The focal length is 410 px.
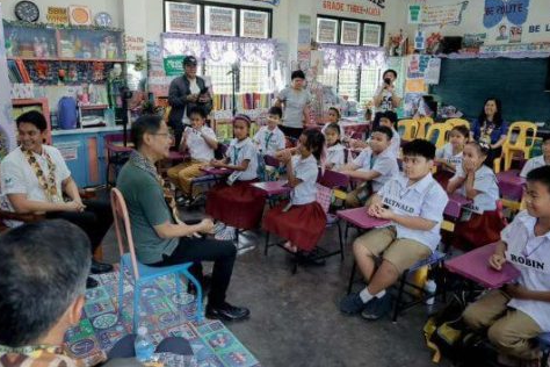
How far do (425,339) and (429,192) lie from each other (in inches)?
38.5

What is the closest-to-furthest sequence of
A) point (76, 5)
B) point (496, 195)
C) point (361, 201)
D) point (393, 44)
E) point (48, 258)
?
point (48, 258) → point (496, 195) → point (361, 201) → point (76, 5) → point (393, 44)

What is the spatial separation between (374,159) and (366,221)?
1.67 m

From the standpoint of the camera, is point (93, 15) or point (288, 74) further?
point (288, 74)

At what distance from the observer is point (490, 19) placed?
9067 millimetres

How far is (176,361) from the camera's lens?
4.57 feet

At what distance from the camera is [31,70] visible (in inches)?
210

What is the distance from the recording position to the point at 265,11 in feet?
25.0

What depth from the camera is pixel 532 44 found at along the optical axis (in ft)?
27.9

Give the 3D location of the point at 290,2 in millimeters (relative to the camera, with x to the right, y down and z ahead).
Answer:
(283, -3511, 7884)

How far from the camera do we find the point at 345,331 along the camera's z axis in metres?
2.92

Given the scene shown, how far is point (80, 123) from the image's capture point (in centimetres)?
563

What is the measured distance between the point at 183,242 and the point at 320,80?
23.2 ft

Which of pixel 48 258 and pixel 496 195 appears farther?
pixel 496 195

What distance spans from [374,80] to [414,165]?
7931 mm

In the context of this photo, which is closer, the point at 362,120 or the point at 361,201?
the point at 361,201

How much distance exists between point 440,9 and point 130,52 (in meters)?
7.18

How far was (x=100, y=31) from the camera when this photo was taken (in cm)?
576

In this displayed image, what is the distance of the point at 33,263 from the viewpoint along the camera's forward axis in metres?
0.88

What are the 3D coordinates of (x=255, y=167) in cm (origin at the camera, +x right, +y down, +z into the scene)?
(-22, -18, 443)

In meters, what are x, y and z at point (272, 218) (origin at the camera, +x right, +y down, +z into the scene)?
(-0.04, 0.31, 3.74)

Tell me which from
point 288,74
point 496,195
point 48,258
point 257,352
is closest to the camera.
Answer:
point 48,258

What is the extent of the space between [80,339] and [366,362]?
1792mm
